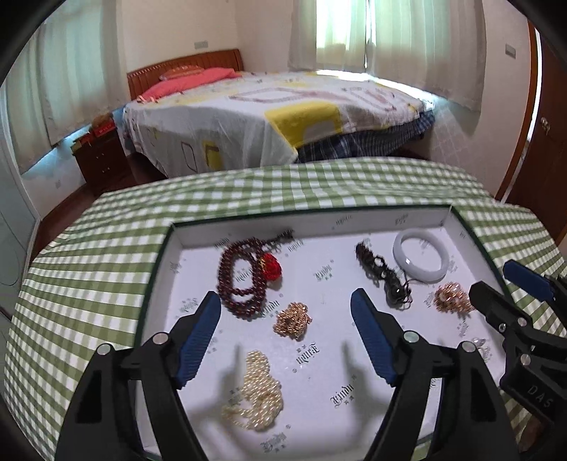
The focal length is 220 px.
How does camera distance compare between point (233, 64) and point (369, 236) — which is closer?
point (369, 236)

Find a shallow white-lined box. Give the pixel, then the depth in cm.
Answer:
(312, 221), 21.3 cm

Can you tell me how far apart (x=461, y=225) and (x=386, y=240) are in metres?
0.10

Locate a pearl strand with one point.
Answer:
(255, 390)

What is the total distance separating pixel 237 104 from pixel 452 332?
0.58 m

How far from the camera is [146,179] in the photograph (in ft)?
4.59

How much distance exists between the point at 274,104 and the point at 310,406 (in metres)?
0.52

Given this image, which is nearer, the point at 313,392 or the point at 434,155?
the point at 313,392

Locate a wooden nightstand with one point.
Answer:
(101, 155)

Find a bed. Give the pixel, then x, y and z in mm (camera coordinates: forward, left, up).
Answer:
[283, 116], at (374, 5, 235)

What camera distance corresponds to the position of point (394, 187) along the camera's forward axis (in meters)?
0.33

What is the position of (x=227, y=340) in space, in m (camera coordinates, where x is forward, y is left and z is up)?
(0.152, 0.046, -0.080)

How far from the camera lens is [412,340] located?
68 millimetres

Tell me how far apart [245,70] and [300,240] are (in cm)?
274.4

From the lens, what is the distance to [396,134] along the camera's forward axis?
0.80 meters

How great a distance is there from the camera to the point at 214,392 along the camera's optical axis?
0.401ft

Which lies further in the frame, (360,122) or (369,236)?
(360,122)

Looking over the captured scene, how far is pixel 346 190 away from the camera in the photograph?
278 millimetres

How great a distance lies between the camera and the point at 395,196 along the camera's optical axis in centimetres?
25.8

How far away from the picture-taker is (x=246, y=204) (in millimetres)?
275

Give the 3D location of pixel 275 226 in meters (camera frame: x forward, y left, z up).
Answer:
(0.212, 0.010, 0.012)
